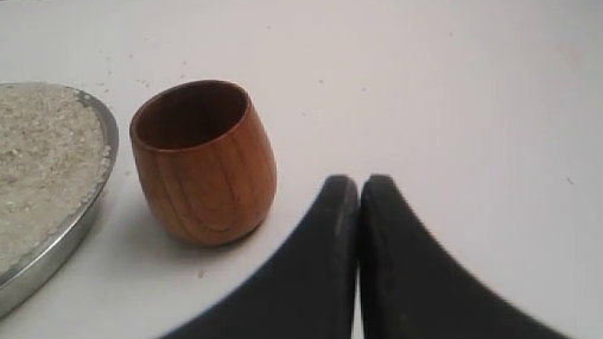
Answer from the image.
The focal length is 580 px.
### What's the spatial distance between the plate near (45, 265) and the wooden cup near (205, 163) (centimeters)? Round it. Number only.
11

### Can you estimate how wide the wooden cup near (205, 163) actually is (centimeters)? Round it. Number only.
7

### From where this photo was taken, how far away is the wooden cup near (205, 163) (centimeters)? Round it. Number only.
31

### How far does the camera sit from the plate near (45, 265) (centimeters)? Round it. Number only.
33

